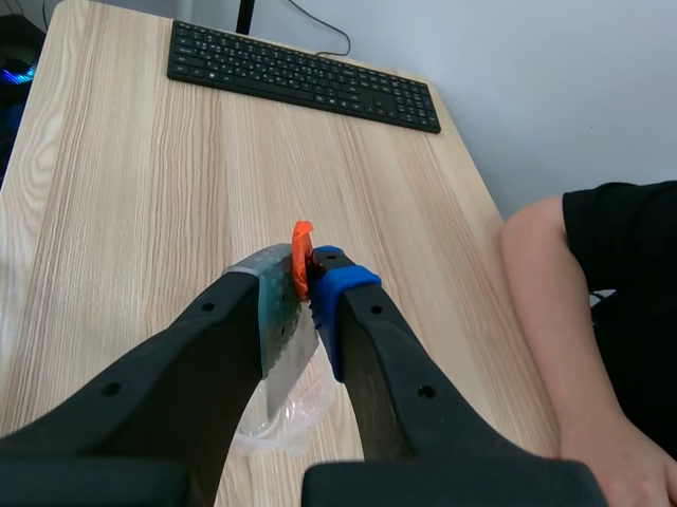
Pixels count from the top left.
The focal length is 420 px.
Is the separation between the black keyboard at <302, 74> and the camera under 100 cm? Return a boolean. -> True
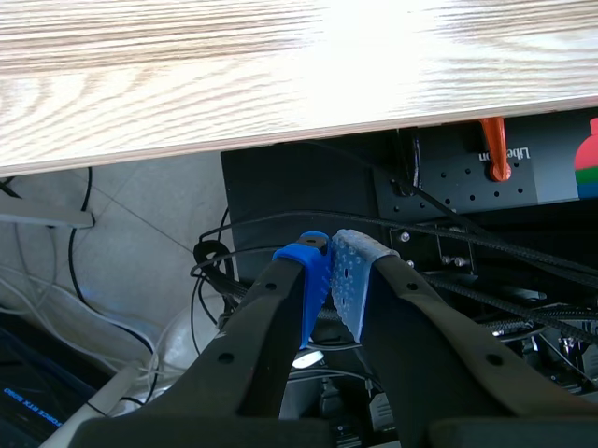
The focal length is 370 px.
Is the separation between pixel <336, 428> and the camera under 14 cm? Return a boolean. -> False
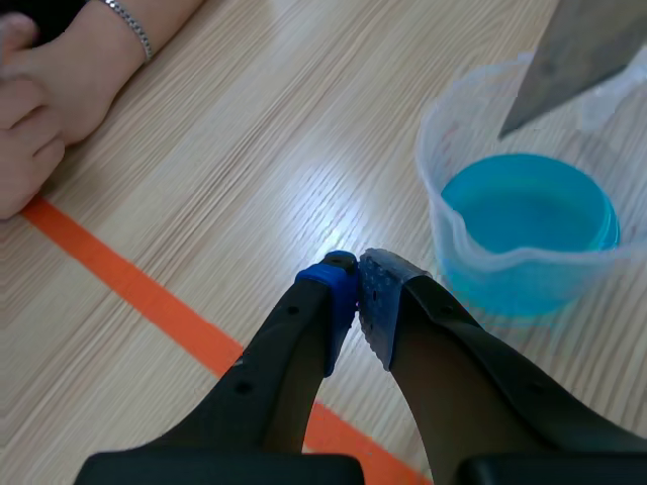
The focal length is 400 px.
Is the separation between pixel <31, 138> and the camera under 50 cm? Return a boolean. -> True
